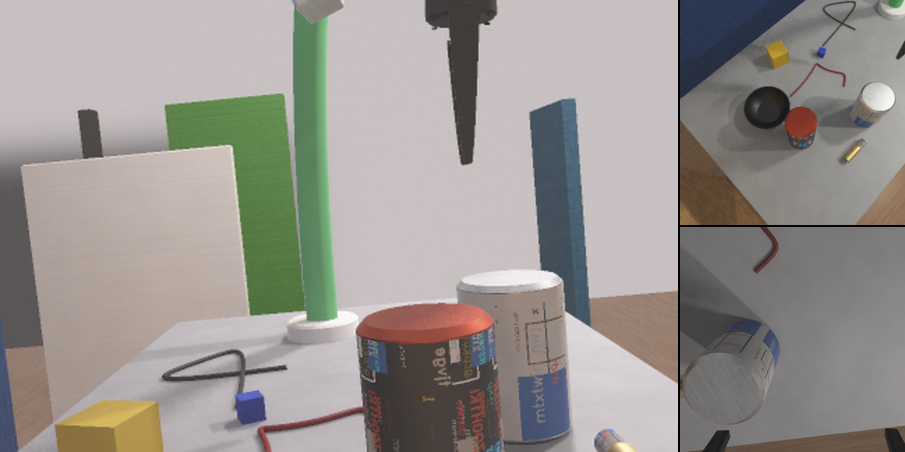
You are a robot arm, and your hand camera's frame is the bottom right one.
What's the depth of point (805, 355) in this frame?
36.4 cm
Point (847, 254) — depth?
31.8 cm
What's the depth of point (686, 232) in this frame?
32.9 cm
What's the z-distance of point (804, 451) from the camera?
148.8 cm
